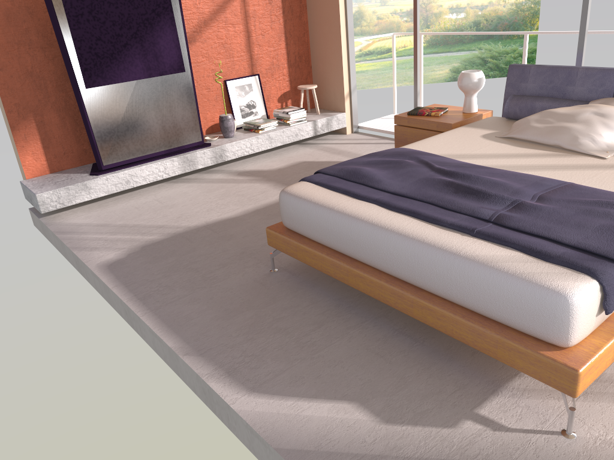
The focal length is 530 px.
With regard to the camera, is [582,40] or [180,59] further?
[180,59]

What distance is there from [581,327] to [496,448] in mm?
552

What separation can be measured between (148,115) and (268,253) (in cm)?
220

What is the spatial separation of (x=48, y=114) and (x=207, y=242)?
7.33 ft

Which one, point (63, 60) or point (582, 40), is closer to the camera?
point (582, 40)

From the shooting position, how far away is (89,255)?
3909 mm

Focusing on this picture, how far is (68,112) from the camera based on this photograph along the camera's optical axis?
501 cm

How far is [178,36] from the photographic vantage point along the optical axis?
505 cm

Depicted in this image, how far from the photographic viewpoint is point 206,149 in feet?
17.6

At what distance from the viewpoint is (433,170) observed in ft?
10.2

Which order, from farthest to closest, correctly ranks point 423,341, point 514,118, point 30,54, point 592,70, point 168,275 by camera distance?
point 30,54
point 514,118
point 592,70
point 168,275
point 423,341

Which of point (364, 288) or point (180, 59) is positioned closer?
point (364, 288)

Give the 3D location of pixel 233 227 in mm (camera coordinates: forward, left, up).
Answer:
(4149, 573, 16)

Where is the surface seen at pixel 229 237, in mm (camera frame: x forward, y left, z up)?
(3985, 577, -56)

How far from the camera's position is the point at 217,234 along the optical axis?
4.06m

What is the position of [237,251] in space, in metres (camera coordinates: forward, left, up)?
(3.75, 0.49, -0.15)

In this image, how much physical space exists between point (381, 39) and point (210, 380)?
21.6m

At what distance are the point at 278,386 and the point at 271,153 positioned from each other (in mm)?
3956

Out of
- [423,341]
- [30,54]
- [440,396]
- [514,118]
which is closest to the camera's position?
[440,396]

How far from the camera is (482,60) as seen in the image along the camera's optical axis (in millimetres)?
22313

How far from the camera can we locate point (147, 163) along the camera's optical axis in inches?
200

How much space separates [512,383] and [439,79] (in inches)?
869

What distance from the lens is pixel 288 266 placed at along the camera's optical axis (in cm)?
348
